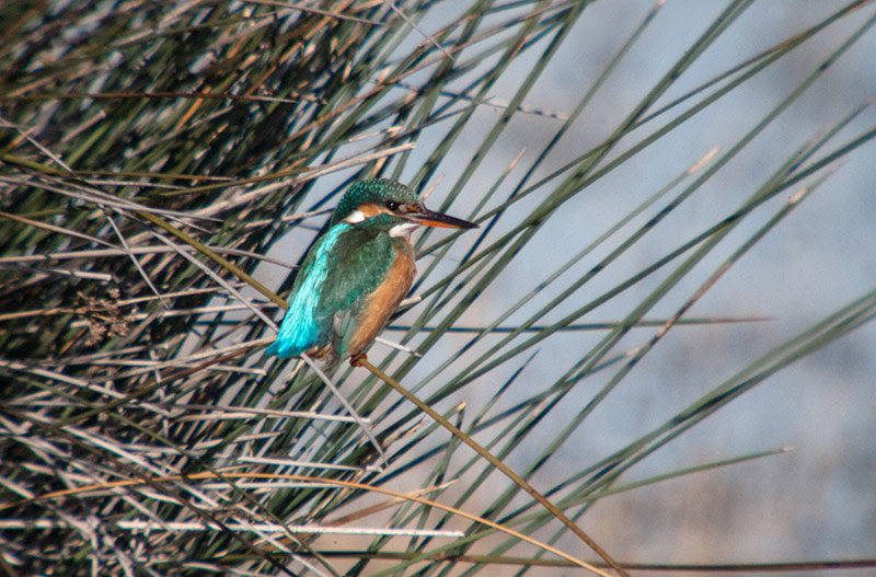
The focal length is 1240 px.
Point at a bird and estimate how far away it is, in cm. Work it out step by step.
Location: (356, 273)
Edge pixels: (295, 356), (408, 189)
Apparent size = √((408 - 295)² + (356 - 189)²) = 202 px
Real size ≈ 10.7 cm
Depth = focal length · real size / apparent size = 1240 · 10.7 / 202 = 65.7 cm
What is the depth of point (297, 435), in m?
0.538
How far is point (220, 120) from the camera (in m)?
0.535
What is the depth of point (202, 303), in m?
0.550
